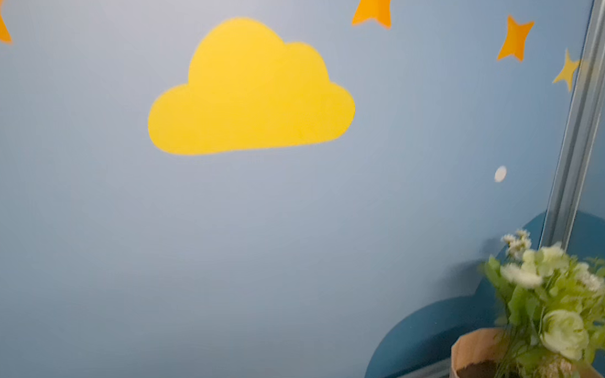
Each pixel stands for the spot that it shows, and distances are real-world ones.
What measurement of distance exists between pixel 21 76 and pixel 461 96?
511mm

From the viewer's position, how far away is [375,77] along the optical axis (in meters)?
0.469

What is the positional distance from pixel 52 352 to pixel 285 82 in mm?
382

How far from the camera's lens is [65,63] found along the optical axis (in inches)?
13.12

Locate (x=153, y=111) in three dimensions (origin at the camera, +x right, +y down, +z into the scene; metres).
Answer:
(-0.150, -0.069, 0.372)

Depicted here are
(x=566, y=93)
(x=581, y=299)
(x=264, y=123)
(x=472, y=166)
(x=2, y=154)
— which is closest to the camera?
(x=2, y=154)

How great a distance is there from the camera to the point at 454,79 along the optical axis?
0.522 meters

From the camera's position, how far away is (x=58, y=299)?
37.9 cm

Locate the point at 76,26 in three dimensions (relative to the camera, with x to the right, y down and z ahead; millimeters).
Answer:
(-198, -130, 330)

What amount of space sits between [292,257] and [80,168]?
0.263 meters

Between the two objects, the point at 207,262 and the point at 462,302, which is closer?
the point at 207,262

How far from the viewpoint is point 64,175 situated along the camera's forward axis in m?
0.353

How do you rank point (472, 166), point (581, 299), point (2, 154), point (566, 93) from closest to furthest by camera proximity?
point (2, 154) < point (581, 299) < point (472, 166) < point (566, 93)

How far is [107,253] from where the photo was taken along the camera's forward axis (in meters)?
0.389

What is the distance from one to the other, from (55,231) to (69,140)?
8.9 centimetres

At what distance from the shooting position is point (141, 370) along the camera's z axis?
0.441 metres

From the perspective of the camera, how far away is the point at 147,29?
354 millimetres

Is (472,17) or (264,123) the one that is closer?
(264,123)

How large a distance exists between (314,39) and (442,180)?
28.2 centimetres

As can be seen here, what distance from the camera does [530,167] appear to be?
0.643 meters

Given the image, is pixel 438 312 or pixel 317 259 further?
pixel 438 312

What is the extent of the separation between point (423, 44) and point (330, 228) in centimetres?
24.7

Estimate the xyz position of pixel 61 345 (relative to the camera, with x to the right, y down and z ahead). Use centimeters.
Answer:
(-27.0, 16.5, 39.3)
